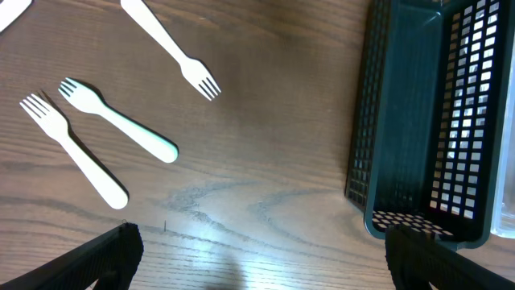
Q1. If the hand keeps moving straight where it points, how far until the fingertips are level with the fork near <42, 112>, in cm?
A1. I'd say 21.5 centimeters.

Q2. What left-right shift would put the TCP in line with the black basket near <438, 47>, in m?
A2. From here, 0.235 meters right.

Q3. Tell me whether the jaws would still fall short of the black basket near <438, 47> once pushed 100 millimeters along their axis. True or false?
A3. true

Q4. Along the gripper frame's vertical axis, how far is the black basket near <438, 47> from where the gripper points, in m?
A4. The gripper should go 0.037 meters up.

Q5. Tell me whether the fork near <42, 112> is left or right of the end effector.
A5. Left.

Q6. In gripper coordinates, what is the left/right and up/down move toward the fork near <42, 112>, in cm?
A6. Go 25.3 centimeters left and 2.6 centimeters down.

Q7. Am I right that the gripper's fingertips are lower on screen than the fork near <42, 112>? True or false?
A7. True.

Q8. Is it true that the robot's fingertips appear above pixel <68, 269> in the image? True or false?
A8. True.

